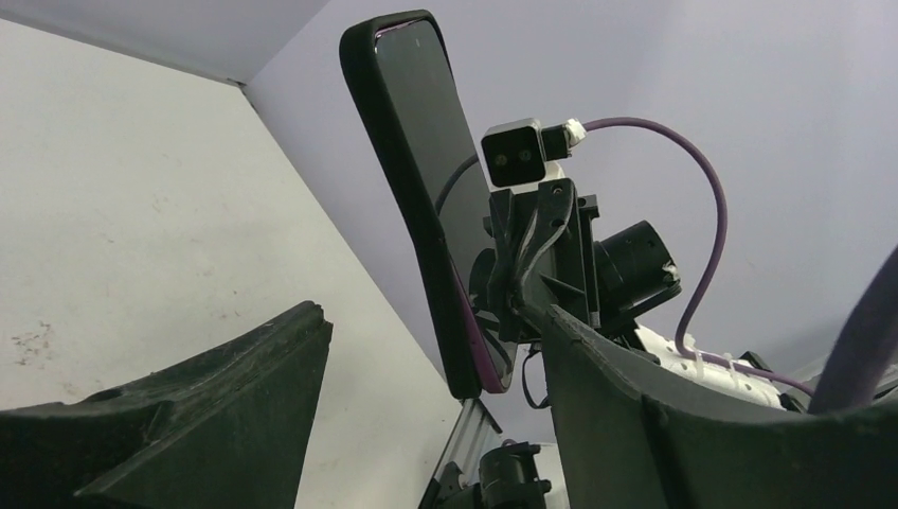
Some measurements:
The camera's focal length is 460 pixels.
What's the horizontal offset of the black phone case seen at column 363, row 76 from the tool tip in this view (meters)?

Left by 0.021 meters.

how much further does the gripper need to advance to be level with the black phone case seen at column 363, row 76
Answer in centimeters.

Around 5.0 centimeters.

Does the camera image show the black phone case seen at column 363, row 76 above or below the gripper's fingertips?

Above.

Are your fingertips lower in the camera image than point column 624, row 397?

No.

